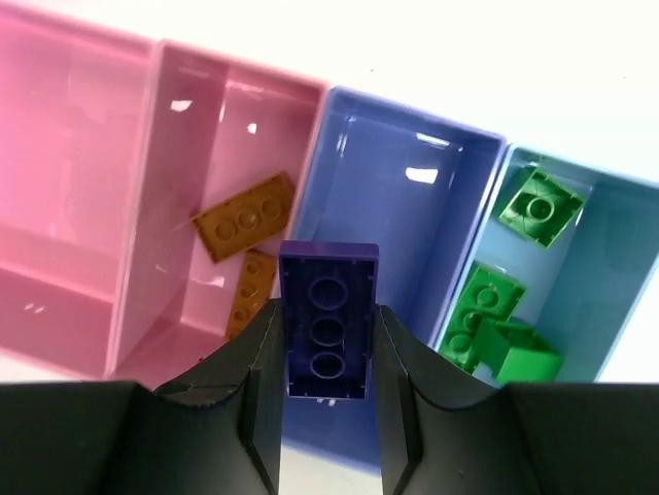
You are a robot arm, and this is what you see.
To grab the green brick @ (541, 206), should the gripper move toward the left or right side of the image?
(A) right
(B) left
(A)
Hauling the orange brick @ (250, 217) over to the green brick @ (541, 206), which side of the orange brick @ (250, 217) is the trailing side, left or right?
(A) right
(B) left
(B)
